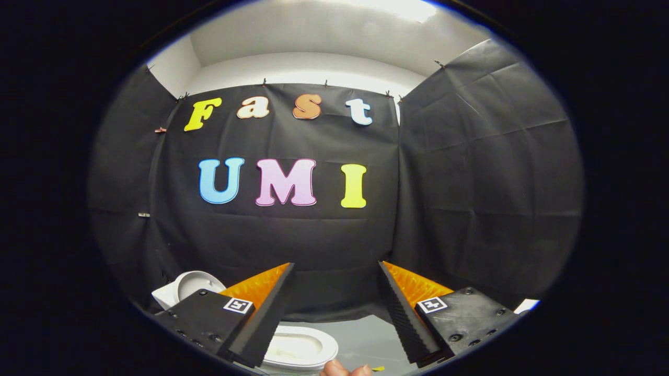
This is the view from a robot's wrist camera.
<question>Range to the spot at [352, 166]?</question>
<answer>roughly 104.4 centimetres</answer>
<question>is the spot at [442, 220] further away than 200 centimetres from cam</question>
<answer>no</answer>
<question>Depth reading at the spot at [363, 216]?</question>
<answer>roughly 101.3 centimetres</answer>
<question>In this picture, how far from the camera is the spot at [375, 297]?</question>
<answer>roughly 100.3 centimetres</answer>
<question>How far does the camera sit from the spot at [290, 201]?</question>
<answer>roughly 92.7 centimetres</answer>
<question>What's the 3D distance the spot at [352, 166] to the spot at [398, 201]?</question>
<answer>roughly 39.9 centimetres</answer>
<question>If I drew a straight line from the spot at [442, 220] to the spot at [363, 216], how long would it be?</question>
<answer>roughly 46.1 centimetres</answer>
